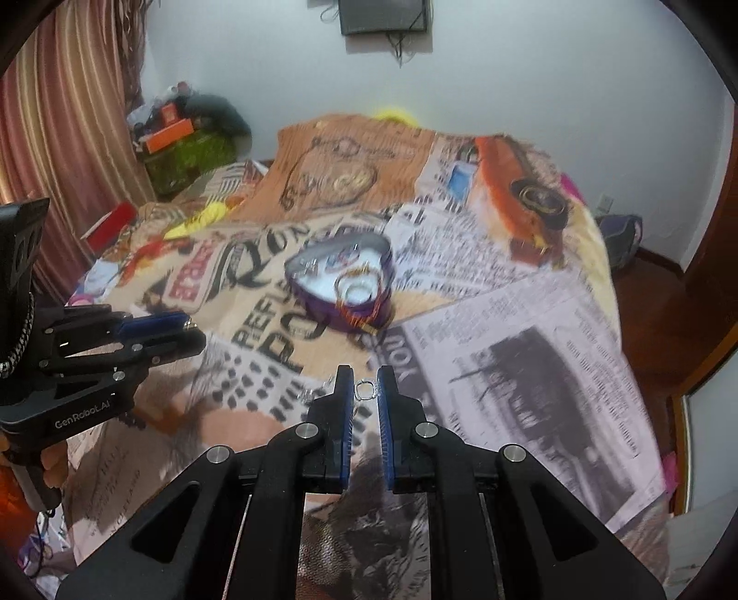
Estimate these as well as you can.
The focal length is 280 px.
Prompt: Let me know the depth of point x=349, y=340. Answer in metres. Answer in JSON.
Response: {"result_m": 0.225}

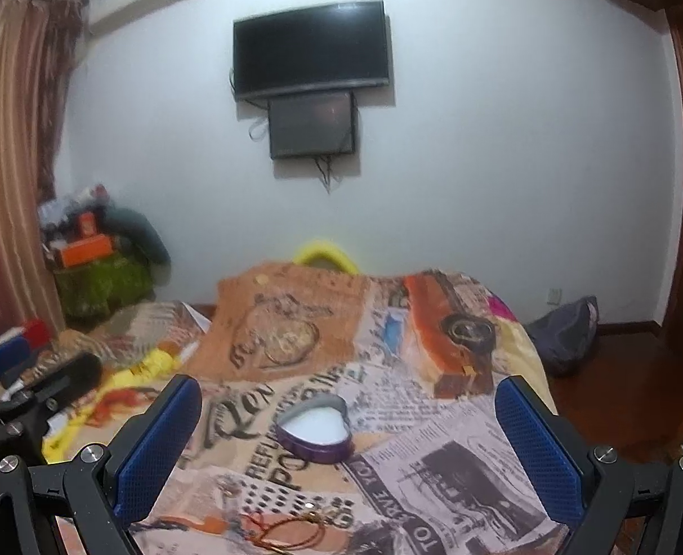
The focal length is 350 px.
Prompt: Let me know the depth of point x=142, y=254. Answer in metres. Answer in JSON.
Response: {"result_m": 1.675}

